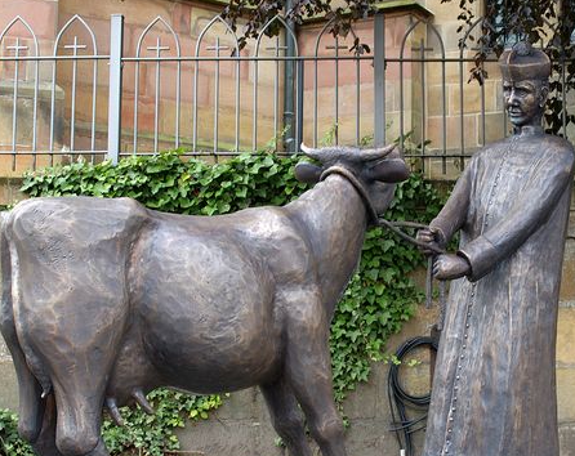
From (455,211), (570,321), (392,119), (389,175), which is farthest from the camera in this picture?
(392,119)

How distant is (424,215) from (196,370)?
3.71m

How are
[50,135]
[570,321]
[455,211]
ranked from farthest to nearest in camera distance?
[50,135], [570,321], [455,211]

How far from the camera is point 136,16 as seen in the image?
34.4 ft

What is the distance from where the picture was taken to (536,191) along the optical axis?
13.2 ft

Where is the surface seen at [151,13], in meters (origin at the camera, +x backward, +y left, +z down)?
(-10.57, 1.64, -2.58)

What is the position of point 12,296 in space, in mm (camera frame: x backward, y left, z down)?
(-3186, 1006, 253)

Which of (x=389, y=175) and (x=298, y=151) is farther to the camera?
(x=298, y=151)

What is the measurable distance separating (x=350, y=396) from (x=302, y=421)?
2970 mm

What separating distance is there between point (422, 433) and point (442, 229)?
2735 millimetres

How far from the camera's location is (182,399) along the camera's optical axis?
6.58m

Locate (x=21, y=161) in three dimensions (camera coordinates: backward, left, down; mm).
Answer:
(-8221, 2496, -620)

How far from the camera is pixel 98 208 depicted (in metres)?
3.23

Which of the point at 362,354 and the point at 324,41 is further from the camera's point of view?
the point at 324,41

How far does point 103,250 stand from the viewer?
3143 mm

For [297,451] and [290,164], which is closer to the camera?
[297,451]

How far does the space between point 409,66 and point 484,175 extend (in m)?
5.89

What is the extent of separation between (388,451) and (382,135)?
8.08 feet

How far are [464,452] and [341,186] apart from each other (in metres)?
1.39

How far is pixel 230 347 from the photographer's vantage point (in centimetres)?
322

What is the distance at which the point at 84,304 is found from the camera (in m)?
3.04

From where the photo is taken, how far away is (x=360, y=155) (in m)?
3.61

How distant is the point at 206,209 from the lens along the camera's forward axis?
22.0ft
